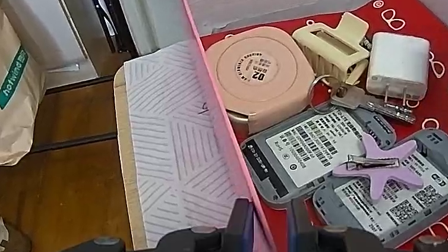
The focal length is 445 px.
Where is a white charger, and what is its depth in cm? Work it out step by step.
Pixel: (398, 66)
Edge pixels: (368, 63), (429, 71)
Size in the image = √((429 − 368)² + (71 − 63)²) = 62 px
True size ≈ 4.4 cm
Distance = focal length × true size / size in the image = 445 × 4.4 / 62 = 31.6 cm
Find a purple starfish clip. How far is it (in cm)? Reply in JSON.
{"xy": [383, 169], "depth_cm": 25.9}
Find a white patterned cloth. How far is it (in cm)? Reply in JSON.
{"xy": [178, 154], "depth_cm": 29.9}
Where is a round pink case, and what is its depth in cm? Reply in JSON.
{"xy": [258, 73], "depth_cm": 30.9}
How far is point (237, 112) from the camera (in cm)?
29.5
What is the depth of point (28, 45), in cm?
116.8
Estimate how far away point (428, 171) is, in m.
0.256
